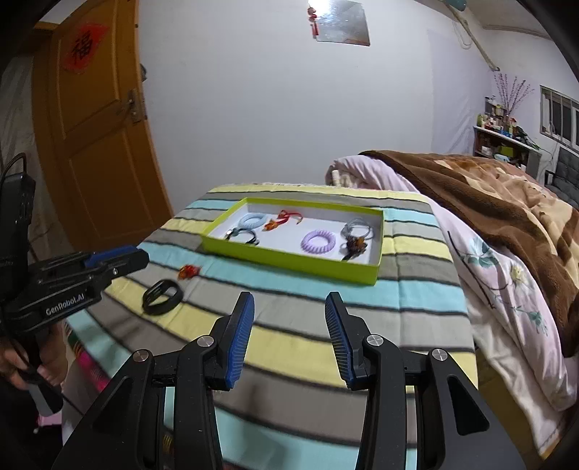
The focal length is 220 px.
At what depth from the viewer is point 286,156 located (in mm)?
1370

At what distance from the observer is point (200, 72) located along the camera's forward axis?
0.966 metres

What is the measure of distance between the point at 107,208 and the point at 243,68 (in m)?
1.174

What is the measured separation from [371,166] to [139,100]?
41.96 inches

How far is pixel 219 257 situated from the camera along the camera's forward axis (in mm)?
344

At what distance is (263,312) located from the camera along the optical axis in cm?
25.0

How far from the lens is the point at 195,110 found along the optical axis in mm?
1100

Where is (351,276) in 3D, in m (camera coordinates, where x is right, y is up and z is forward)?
(0.079, -0.042, 0.267)

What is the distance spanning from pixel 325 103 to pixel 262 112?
40.4 centimetres

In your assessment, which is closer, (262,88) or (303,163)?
(262,88)

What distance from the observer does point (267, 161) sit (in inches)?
53.93

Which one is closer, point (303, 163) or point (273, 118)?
point (273, 118)

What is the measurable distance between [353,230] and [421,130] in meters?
1.649

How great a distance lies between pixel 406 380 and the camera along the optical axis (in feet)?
0.208

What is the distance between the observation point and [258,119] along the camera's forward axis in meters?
1.206

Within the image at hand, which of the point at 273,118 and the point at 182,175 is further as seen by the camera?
the point at 182,175

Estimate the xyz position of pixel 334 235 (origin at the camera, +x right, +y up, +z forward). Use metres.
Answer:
(0.077, 0.012, 0.363)
